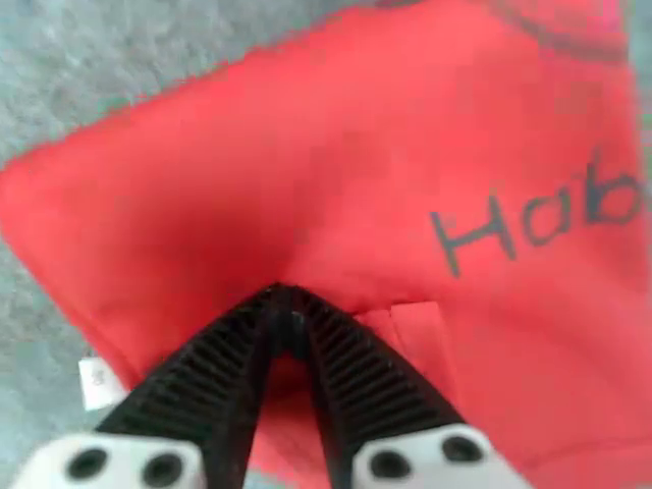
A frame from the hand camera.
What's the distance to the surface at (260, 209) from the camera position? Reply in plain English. The camera depth at the surface at (260, 209) is 127 mm.
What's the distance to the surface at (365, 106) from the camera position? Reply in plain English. In this image, the depth of the surface at (365, 106) is roughly 115 mm.
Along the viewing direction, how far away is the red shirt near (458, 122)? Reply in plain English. The depth of the red shirt near (458, 122) is 116 mm.
